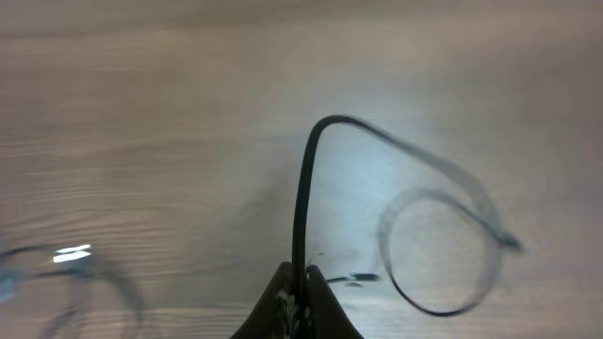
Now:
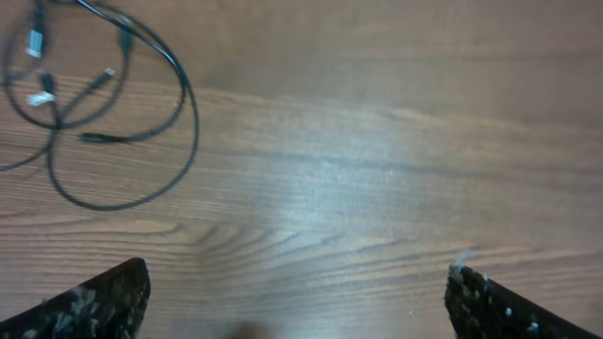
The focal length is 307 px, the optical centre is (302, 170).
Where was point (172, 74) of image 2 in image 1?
[127, 296]
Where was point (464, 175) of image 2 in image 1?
out of view
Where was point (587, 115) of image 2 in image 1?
[574, 269]
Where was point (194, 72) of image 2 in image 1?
[146, 289]
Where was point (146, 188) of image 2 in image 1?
out of view
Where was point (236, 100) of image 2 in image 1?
[190, 314]
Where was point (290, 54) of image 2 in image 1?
[237, 254]
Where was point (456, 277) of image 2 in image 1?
on the gripper
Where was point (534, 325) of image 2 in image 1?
on the gripper
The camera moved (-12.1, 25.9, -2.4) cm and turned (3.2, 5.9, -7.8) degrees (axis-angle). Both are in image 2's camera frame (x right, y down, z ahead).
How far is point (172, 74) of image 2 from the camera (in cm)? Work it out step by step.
Same point in image 1: (127, 296)
Lens distortion: small
Without the rotation = (127, 296) rotated by (-3.2, -5.9, 7.8) degrees = (59, 297)
Disparity in y = 297 - 74 = 223 px
Pixels from centre = 297 - 170 = 127 px
Depth = (focal length * move down - pixels from centre * move ahead) / disparity = (307 * 25.9 - 127 * (-2.4)) / 223 = (7951.3 - (-304.8)) / 223 = 8256.1 / 223 = 37.0 cm
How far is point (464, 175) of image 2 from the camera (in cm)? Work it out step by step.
Same point in image 1: out of view, so can't triangulate
Depth by eye ~ 38.4 cm
